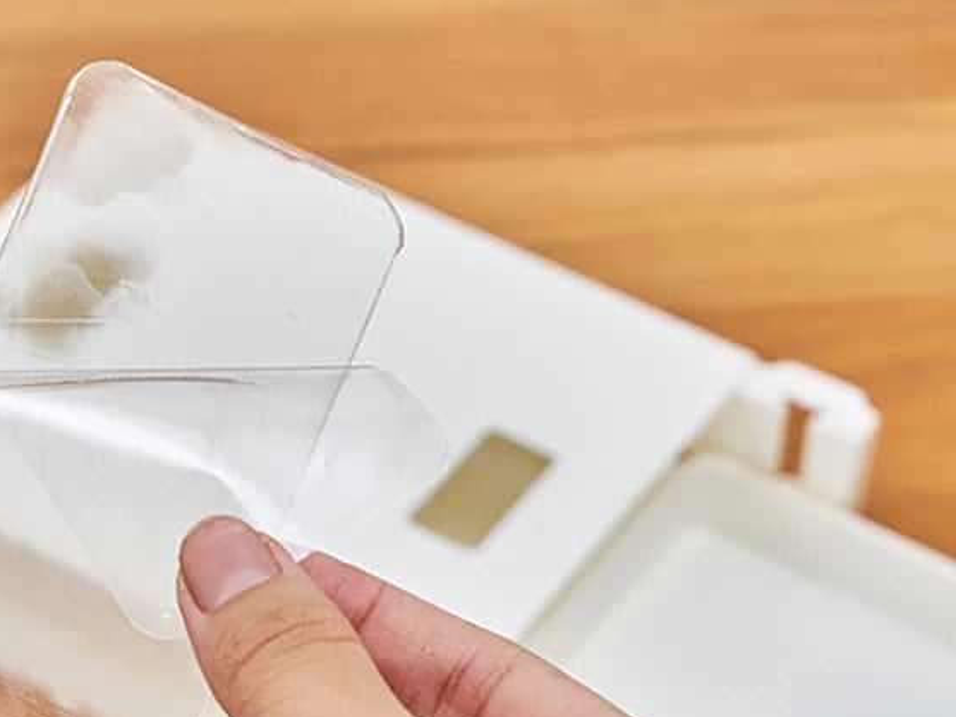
the white plastic latch or the peeled protective film at [76, 563] nearer camera: the peeled protective film
3D dist the white plastic latch at [800, 429] to the peeled protective film at [76, 563]: 7.5 in
